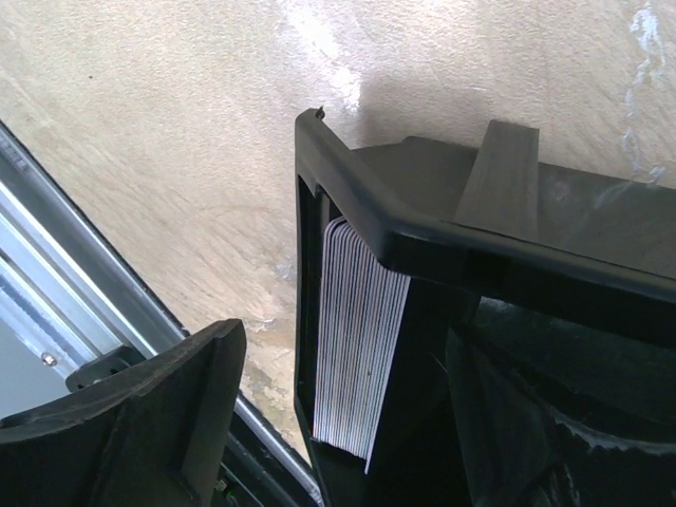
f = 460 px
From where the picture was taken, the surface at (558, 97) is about 12.4 centimetres away.
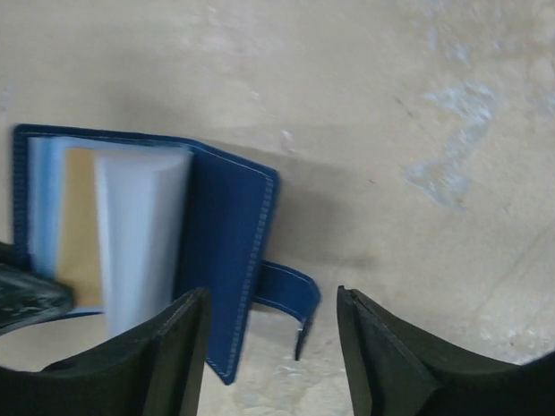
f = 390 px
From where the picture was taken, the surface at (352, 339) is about 13.6 centimetres away.
